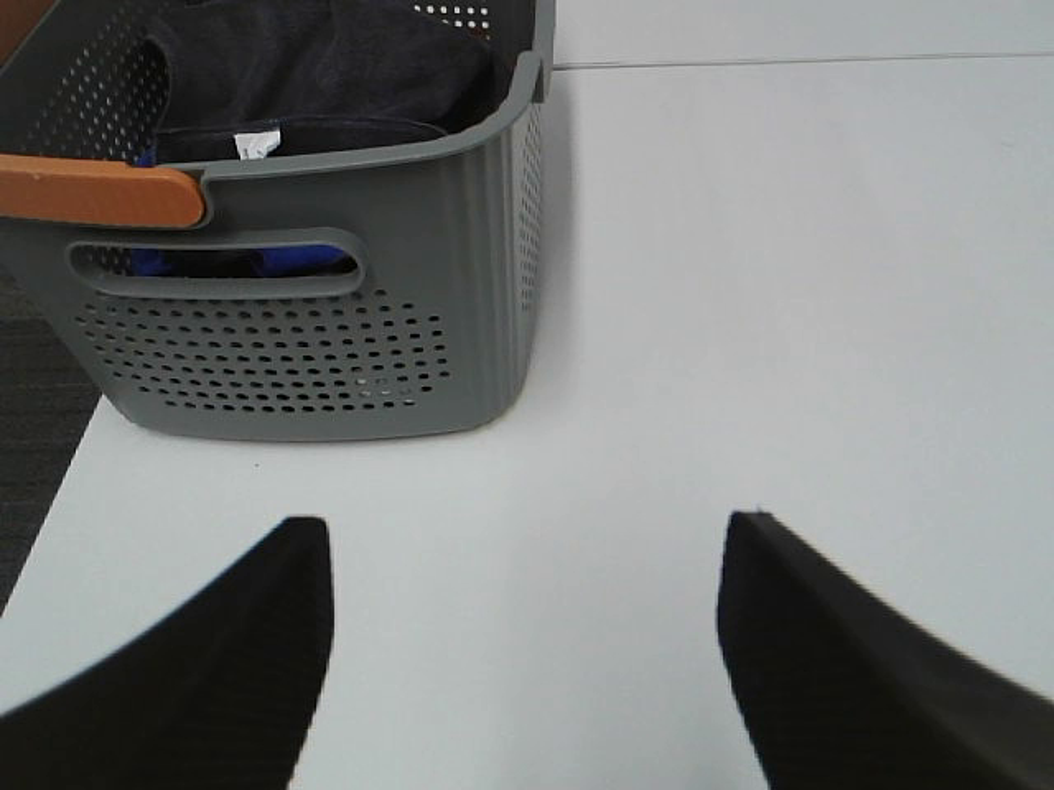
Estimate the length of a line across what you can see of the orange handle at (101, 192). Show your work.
Physical size ≈ 2.4 cm
Endpoints: (100, 224), (104, 159)
Size in the image = √((104 − 100)² + (224 − 159)²) = 65 px
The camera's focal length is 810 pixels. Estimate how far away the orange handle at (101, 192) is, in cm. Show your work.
Depth = focal length × physical size / size in the image = 810 × 2.4 / 65 = 29.9 cm
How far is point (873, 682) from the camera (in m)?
0.08
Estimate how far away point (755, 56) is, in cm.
69.1
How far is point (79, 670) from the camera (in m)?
0.37
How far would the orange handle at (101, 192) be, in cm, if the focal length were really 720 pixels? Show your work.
Depth = focal length × physical size / size in the image = 720 × 2.4 / 65 = 26.6 cm
